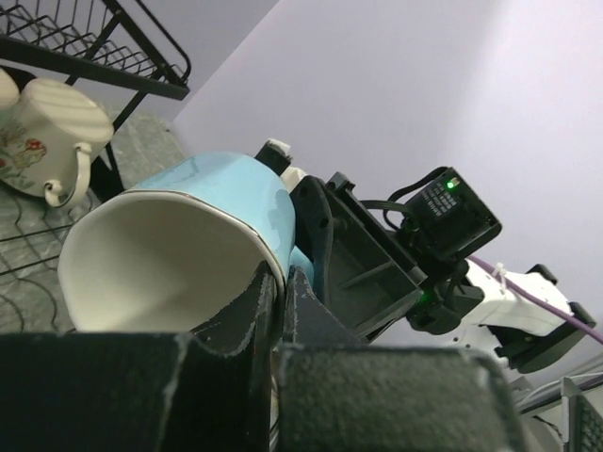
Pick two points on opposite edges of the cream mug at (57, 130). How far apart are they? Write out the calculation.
Real span: about 14.4 cm
Endpoints: (27, 193), (77, 91)
Apparent span = sqrt((77 - 27)^2 + (193 - 91)^2) = 114 px
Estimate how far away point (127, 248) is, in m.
0.152
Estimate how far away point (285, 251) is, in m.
0.142
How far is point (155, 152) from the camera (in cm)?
81.5
